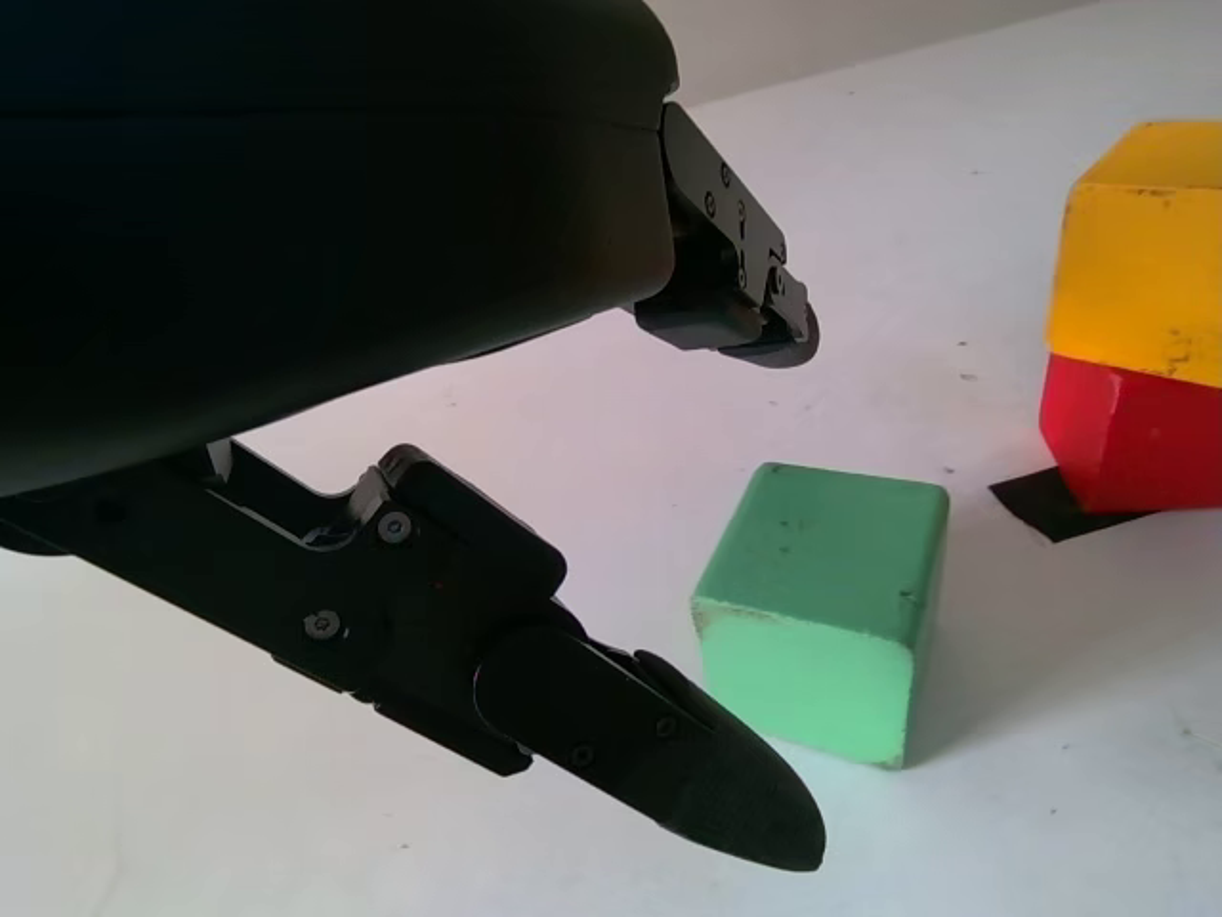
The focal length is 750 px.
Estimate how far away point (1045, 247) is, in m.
0.35
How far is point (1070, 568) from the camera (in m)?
0.21
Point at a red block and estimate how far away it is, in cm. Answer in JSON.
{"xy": [1135, 438], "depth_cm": 20.4}
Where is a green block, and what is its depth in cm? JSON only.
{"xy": [816, 593], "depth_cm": 15.6}
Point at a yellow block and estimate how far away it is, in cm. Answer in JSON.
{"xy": [1138, 268], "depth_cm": 18.0}
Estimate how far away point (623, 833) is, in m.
0.18
